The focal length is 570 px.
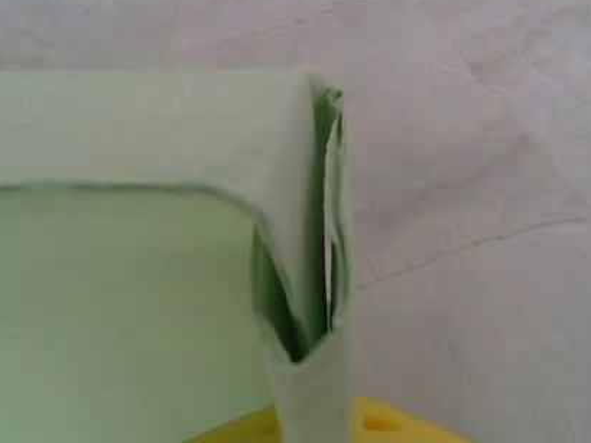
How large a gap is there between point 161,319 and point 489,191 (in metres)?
0.083

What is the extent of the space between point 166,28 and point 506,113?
9.7cm

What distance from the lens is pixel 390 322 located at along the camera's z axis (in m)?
0.134

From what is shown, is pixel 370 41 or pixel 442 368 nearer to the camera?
pixel 442 368

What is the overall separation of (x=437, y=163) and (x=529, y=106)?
0.028 meters

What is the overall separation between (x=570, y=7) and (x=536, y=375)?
0.094m

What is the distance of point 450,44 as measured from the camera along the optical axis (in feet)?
0.483

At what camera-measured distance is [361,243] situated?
13.9 cm

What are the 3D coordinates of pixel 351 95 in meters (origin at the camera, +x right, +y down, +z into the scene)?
(0.015, -0.033, 0.148)

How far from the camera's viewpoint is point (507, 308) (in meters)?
0.130

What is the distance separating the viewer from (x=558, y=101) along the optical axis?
139mm

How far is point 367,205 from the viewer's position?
0.141 m

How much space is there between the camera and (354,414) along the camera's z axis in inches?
3.25

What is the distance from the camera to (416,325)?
5.23 inches

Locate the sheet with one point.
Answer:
(46, 257)

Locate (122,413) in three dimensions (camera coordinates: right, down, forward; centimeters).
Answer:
(-3.9, 4.3, 12.8)

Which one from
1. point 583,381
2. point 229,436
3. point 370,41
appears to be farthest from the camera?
point 370,41

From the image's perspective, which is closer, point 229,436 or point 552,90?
point 229,436
